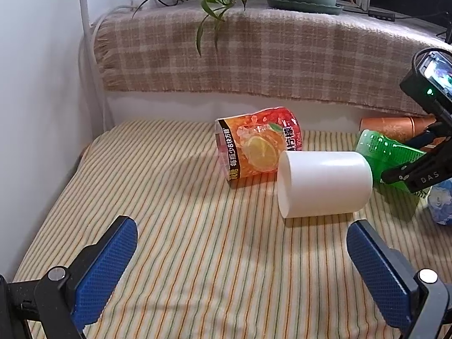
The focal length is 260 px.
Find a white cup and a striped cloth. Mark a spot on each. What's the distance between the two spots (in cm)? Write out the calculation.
White cup: pixel (314, 182), depth ≈ 24.6 cm
Striped cloth: pixel (354, 59), depth ≈ 35.1 cm
Offset in the image plane ≈ 19.8 cm
Depth offset = 35.1 - 24.6 = 10.5 cm
Total distance = √(offset in the image plane² + depth offset²) = √(19.8² + 10.5²) = 22.4 cm
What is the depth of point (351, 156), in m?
0.265
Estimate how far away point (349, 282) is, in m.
0.213
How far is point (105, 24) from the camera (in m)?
0.367
